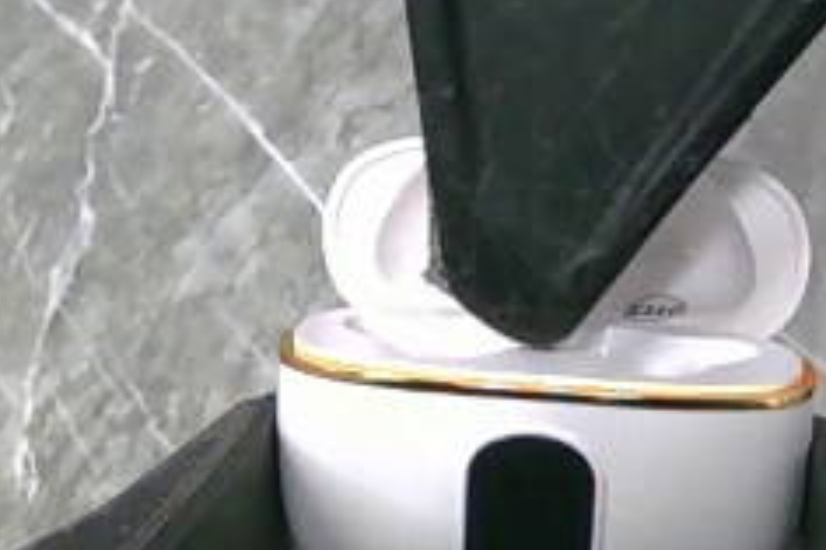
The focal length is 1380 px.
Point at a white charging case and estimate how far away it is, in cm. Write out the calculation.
Location: (596, 492)
Endpoints: (282, 381), (809, 416)
Apparent span = √((809 − 282)² + (416 − 381)²) = 528 px
Physical span ≈ 5.1 cm
Distance = focal length × physical span ÷ apparent span = 1380 × 5.1 ÷ 528 = 13.3 cm
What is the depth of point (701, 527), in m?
0.130
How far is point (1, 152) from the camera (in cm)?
45.1
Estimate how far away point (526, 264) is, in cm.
12.7
